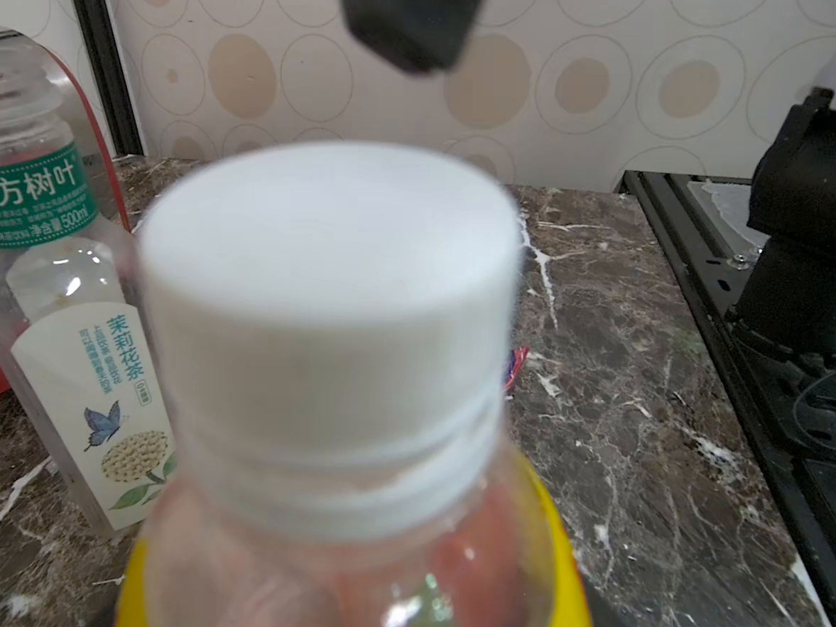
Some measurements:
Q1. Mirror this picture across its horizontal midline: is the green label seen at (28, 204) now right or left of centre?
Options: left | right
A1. left

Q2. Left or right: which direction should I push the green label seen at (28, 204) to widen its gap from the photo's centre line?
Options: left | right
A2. left

